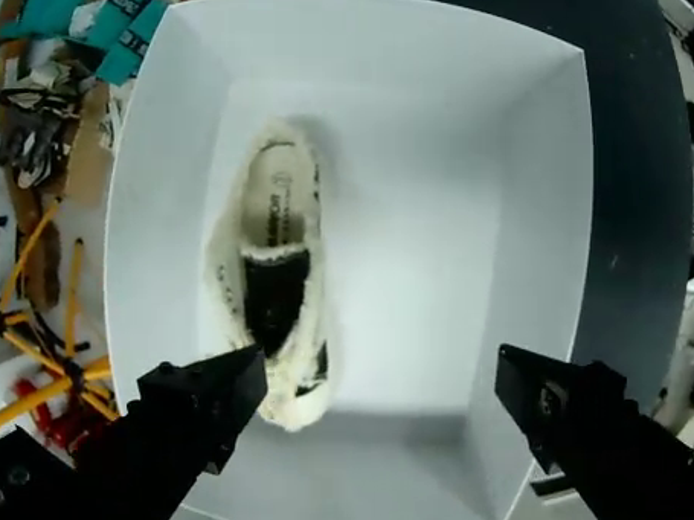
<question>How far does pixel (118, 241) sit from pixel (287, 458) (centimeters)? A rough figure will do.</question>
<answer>roughly 22 cm</answer>
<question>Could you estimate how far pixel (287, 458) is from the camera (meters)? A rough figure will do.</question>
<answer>roughly 0.25 m</answer>
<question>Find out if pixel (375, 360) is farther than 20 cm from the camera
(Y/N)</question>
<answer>Y</answer>
